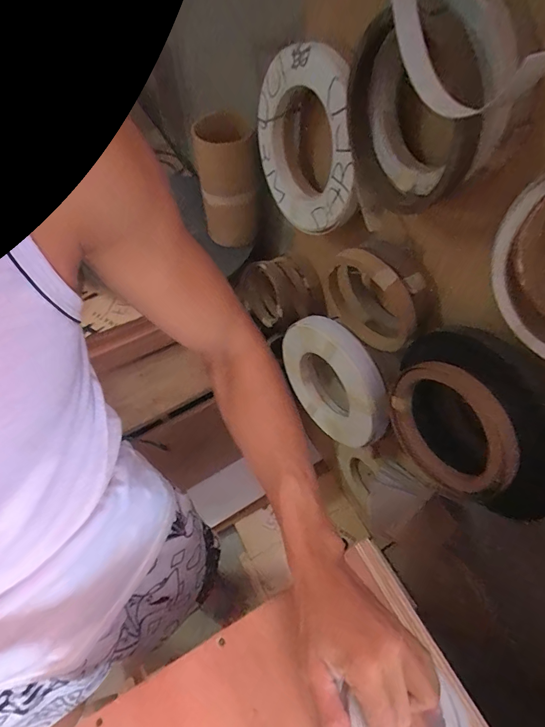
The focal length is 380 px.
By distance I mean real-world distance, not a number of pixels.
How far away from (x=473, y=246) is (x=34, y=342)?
554 mm

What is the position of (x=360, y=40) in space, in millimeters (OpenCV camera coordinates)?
(98, -360, 426)

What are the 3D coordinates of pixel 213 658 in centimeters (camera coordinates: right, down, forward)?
(-6.3, 31.1, 40.3)

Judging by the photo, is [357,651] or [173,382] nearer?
[357,651]

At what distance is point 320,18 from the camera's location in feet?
1.647

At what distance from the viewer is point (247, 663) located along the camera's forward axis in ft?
1.311

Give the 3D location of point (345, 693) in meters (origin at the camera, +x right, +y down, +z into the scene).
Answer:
(0.058, 0.263, 0.304)

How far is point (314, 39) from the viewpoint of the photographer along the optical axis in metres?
0.521

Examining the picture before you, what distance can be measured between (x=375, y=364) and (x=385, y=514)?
1.804 feet

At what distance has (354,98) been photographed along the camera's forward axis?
1.540 ft

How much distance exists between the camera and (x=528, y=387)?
0.444 metres

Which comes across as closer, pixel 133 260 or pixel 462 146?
pixel 133 260

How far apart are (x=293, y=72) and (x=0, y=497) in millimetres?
656

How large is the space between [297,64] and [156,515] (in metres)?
0.659

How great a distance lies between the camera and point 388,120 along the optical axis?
45.3 cm

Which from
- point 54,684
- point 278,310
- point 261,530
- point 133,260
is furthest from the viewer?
point 261,530

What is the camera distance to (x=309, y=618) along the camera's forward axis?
12.82 inches

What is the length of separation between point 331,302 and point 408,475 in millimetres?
400

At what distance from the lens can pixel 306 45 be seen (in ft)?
1.742

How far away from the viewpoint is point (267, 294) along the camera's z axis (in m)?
0.881

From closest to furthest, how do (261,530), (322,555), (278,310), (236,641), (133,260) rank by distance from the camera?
1. (133,260)
2. (322,555)
3. (236,641)
4. (278,310)
5. (261,530)

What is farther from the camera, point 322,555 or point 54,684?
point 54,684

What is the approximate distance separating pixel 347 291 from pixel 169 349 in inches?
18.16
